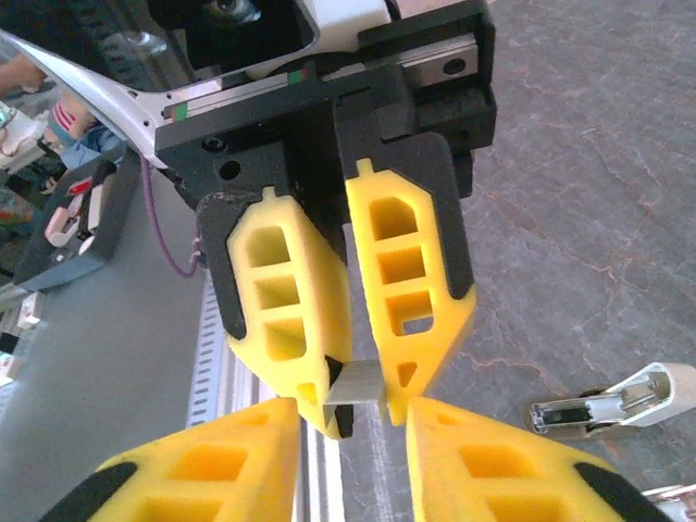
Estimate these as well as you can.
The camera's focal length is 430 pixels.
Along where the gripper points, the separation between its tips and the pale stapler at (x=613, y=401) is 0.125 metres.
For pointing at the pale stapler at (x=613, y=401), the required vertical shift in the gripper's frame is down.
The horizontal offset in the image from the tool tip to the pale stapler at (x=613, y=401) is 0.160 metres right.
